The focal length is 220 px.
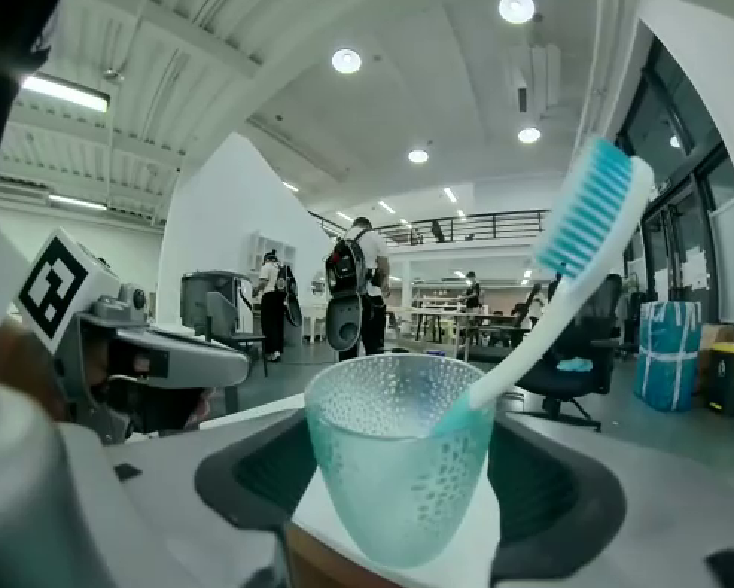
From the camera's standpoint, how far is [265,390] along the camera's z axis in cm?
180.6

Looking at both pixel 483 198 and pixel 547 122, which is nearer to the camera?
pixel 547 122

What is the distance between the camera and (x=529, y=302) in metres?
1.285

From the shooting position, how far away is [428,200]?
21.684 feet

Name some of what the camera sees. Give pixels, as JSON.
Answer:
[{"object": "clear green cup", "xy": [398, 465]}, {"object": "white-and-teal toothbrush", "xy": [560, 270]}]

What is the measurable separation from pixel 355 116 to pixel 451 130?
7.785 feet

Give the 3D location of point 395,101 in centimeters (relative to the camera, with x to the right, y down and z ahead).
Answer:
(47.6, -428.6, 413.1)

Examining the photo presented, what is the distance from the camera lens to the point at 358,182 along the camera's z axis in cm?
732.0

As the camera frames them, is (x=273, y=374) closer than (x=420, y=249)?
Yes

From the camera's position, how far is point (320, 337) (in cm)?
489.9

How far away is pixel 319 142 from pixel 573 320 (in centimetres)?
700.1

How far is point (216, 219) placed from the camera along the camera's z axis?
9.811ft

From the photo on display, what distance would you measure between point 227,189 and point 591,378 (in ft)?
14.706

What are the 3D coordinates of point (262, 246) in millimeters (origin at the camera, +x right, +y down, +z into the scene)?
(-1705, -770, 3558)

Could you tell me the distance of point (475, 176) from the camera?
5444mm

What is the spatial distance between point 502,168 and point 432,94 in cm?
275.1

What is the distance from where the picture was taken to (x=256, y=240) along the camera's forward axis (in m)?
3.413

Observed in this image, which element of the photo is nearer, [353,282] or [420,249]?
[353,282]
